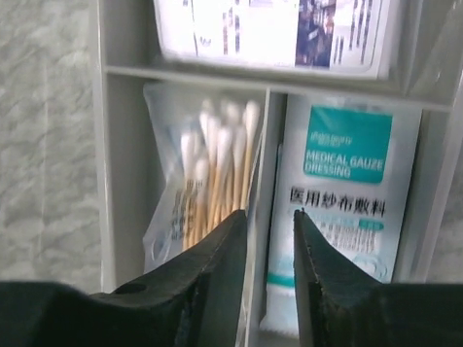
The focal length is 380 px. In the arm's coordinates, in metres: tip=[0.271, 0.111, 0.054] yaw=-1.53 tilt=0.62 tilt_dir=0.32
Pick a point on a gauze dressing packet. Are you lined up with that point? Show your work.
Gauze dressing packet: pixel (349, 146)
Where the gripper would land, going straight down: (285, 192)
Offset right in the picture ~ 0.029 m
Offset up in the picture ~ 0.023 m
Picture right, in the arm's axes = (cos(yaw), sin(yaw)) = (cos(-1.53), sin(-1.53)) = (0.041, -0.999)
Picture up, in the arm's axes = (-sin(yaw), cos(yaw)) = (0.999, 0.041)
Move = offset right * picture right + offset up * picture up = 0.029 * (0.041, -0.999) + 0.023 * (0.999, 0.041) = (0.024, -0.028) m
Goal = tip + move = (0.271, 0.111) + (0.024, -0.028) = (0.295, 0.083) m
Distance to move = sqrt(0.024**2 + (-0.028)**2) = 0.037 m
Lined up (within 0.02 m)? 0.037 >= 0.02, so no
